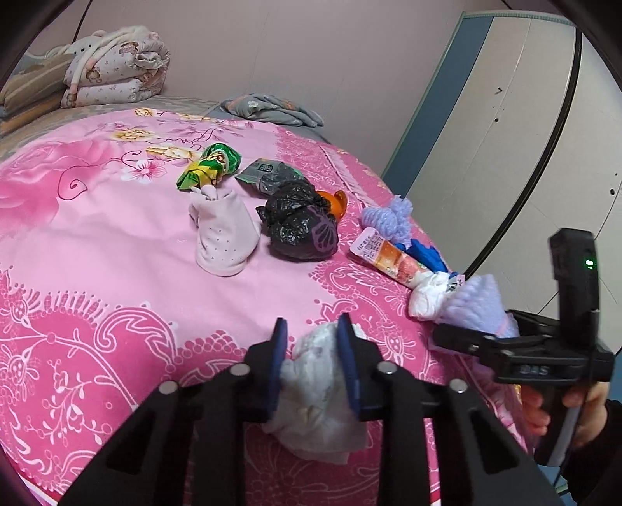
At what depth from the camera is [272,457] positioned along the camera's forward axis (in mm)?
77

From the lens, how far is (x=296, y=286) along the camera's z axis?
0.18 m

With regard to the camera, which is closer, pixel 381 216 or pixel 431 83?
pixel 381 216

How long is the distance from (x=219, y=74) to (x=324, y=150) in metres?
1.27

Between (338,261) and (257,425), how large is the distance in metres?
0.16

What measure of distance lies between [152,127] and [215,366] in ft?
1.70

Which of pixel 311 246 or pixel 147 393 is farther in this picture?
pixel 311 246

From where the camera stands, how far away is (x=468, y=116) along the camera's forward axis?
947 millimetres

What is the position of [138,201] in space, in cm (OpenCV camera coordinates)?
(-17.3, -6.3, 18.7)

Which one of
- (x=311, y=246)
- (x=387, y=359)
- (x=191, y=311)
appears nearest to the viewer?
(x=191, y=311)

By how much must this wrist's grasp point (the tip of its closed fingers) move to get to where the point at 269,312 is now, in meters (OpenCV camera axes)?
(-0.026, -0.005, 0.017)

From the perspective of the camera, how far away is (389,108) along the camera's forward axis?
1.40m

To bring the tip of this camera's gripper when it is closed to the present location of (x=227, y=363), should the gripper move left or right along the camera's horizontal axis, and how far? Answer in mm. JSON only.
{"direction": "left", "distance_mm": 40}

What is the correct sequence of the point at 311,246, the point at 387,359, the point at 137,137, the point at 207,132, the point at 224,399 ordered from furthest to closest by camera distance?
the point at 207,132 > the point at 137,137 > the point at 311,246 > the point at 387,359 > the point at 224,399

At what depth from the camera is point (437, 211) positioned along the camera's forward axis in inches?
46.65

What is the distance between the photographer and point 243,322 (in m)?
0.13

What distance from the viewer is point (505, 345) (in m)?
0.10

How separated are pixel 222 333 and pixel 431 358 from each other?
0.15 metres

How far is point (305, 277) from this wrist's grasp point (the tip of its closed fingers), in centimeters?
6.2

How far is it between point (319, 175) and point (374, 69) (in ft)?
4.85

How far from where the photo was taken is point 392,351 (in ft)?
0.49

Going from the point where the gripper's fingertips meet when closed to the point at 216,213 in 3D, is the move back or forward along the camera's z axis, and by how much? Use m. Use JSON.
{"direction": "forward", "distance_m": 0.027}

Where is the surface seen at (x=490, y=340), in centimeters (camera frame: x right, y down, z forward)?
(11.7, 4.9, 11.8)

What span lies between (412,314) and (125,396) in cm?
20.4

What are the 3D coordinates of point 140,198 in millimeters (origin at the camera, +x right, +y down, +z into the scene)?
(-174, -67, 191)

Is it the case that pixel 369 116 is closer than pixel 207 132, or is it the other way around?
pixel 207 132

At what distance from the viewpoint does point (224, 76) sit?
3.705 ft
